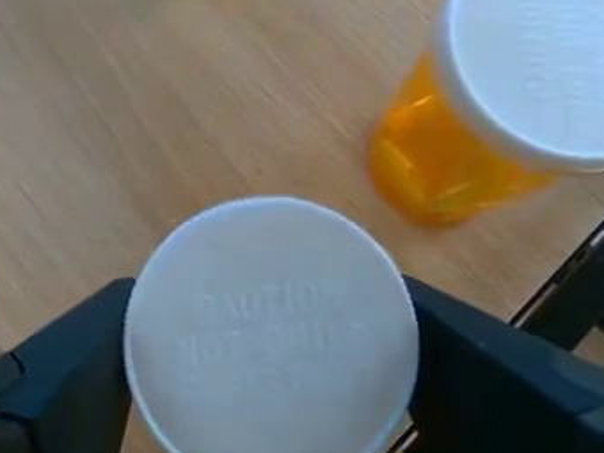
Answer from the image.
1. depth from camera for the white-capped bottle seen at <270, 338>
(Unit: cm) Answer in a sentence.
The picture puts the white-capped bottle seen at <270, 338> at a depth of 8.6 centimetres.
2. How much distance lies between the orange bottle seen at <526, 77> and the white-capped bottle seen at <270, 338>, point to point? (Unit: cm) Answer in a sentence.
As the crow flies, the orange bottle seen at <526, 77> to the white-capped bottle seen at <270, 338> is 6.3 centimetres.
3. Quick one: the orange bottle seen at <526, 77> or the point at <425, 276>, which is farther out from the camera? Answer in a sentence.
Of the point at <425, 276> and the orange bottle seen at <526, 77>, the more remote from the camera is the point at <425, 276>.
4. how far is the point at <491, 77> from the point at <450, 16> in real life
(Unit: cm) Answer in a sentence.
The distance from the point at <450, 16> to the point at <491, 77> is 1.3 centimetres.
5. How far off is the point at <491, 77> from whoever took this picture? (Unit: cm) Answer in a sentence.
From the lens, the point at <491, 77> is about 10.3 centimetres away.
6. Is the point at <450, 16> farther from the camera than the point at <173, 222>?
No
